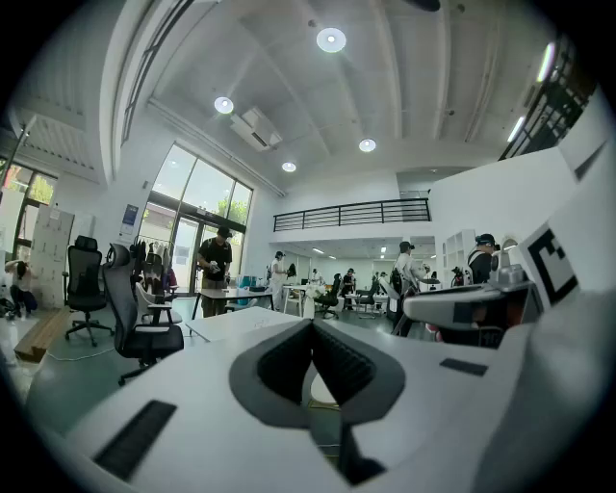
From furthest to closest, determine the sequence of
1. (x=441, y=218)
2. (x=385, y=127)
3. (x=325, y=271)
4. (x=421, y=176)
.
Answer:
1. (x=325, y=271)
2. (x=421, y=176)
3. (x=385, y=127)
4. (x=441, y=218)

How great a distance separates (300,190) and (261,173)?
1.853 meters

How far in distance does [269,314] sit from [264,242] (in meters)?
5.213

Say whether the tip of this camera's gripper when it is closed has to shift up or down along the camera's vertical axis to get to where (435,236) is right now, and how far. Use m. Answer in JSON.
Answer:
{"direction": "up", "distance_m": 0.382}

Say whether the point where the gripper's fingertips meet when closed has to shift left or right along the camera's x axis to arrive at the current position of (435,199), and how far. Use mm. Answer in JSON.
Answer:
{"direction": "right", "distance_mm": 3730}

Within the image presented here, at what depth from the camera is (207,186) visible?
13.568ft

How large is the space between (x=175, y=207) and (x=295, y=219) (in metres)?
4.370

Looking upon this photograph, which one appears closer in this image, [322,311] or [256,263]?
[322,311]

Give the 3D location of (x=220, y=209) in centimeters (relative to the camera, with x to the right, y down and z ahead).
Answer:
(-311.5, -135.9, 463.9)

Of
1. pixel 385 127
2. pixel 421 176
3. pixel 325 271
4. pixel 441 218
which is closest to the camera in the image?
pixel 441 218

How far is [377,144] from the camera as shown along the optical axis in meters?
4.741

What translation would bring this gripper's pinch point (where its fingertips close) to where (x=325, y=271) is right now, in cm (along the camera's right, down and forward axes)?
(99.1, 130.3, 813.1)

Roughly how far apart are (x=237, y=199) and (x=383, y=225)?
5410mm

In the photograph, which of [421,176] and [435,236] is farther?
[421,176]

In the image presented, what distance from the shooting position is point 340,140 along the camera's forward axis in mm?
4700

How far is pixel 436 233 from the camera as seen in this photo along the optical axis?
342.2 centimetres

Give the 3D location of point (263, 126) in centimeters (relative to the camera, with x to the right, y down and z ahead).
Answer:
(-137.2, -368.2, 356.3)

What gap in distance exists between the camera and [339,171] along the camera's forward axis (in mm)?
5470

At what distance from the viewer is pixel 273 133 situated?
383.2 centimetres

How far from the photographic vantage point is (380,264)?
721.8cm

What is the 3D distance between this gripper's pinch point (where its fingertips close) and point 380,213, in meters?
5.197

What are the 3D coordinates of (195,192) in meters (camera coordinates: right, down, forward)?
(-3.578, -1.767, 3.785)

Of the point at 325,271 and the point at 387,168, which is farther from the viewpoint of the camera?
the point at 325,271

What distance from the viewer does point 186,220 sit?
3.587 m

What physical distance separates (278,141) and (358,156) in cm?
319.7

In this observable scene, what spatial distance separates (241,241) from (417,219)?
6355 millimetres

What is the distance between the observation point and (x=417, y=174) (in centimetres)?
523.5
